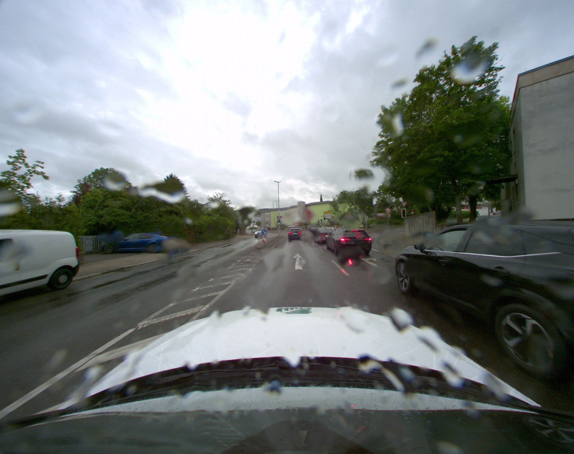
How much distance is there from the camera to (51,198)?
9.36 m

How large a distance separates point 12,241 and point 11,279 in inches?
37.3

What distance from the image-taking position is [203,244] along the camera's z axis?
71.6 ft

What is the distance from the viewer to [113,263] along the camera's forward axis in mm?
10650

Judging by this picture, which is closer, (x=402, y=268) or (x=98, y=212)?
(x=402, y=268)

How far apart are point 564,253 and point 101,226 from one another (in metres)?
22.9

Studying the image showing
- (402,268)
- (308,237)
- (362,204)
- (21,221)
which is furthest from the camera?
(362,204)

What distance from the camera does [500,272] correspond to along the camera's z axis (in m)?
2.45

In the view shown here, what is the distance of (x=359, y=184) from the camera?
67671 millimetres

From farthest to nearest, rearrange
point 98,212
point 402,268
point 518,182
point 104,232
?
point 104,232 → point 98,212 → point 518,182 → point 402,268

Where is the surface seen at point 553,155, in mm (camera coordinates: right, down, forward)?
(13469, -3539, 11021)

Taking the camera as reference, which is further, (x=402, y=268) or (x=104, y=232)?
(x=104, y=232)

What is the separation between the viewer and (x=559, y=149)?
1089 centimetres

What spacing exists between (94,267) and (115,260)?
7.25 ft

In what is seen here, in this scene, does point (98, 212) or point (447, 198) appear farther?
point (447, 198)

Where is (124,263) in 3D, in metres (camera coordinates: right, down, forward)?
(-8.38, 1.86, 10.82)

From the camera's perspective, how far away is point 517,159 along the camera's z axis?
13849 millimetres

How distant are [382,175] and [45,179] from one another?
24.6 metres

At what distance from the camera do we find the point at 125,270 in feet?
29.3

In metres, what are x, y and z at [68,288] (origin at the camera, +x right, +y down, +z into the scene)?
(-6.52, 1.81, 6.30)

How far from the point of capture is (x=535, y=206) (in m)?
11.5

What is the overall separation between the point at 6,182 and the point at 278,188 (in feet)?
111

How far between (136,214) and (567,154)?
27.2 metres
